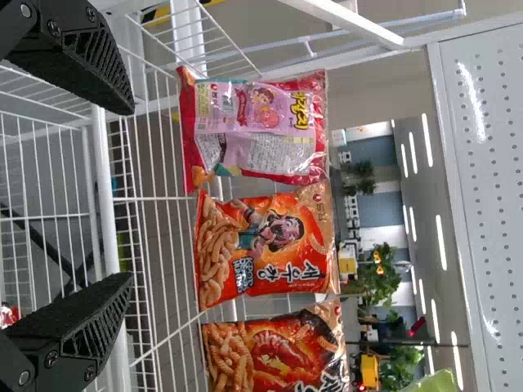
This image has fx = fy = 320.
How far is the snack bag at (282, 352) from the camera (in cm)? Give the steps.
Physical size ~ 19.4 cm
Opposite edges: (206, 362), (344, 345)
Size in pixels = sqrt((344 - 206)**2 + (362 - 345)**2) = 139 px
Distance from the camera = focal length * physical size / size in pixels = 320 * 19.4 / 139 = 44.7 cm
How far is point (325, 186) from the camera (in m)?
0.48
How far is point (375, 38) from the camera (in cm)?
41.0
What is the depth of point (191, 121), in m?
0.43
